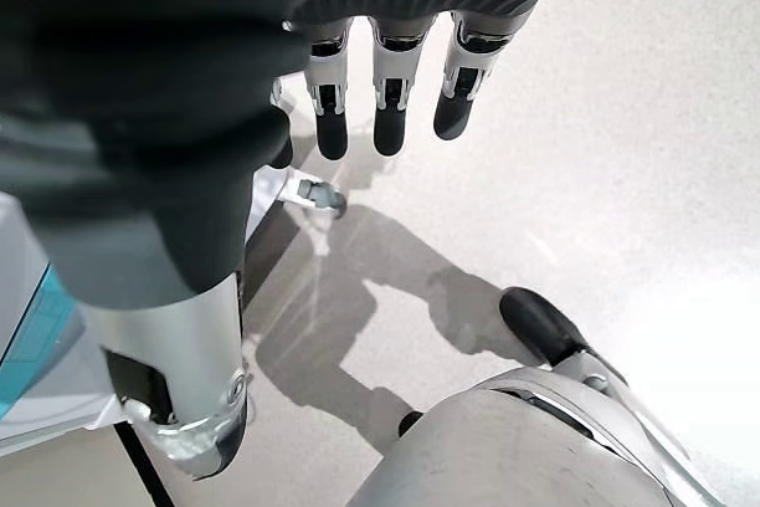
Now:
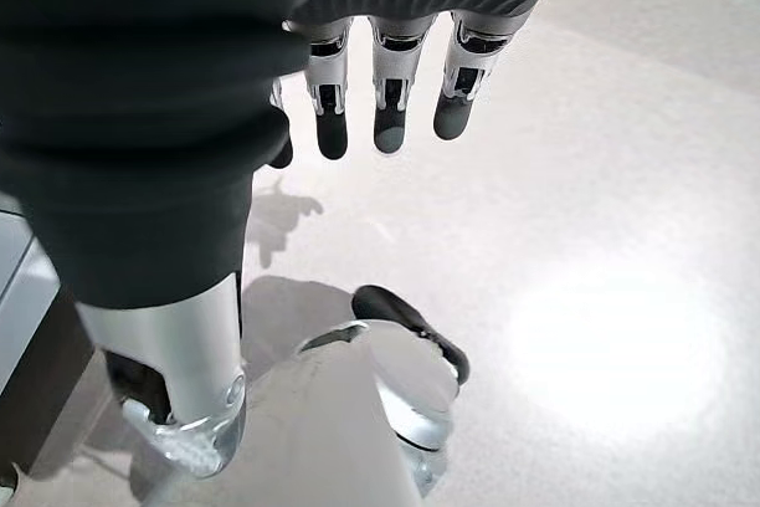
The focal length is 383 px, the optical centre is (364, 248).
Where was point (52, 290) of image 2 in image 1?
hidden
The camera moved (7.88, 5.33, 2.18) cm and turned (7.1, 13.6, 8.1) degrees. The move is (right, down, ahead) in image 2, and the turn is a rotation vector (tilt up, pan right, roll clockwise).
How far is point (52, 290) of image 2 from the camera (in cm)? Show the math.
In image 1: hidden, so can't triangulate
Estimated depth ~ 55.7 cm
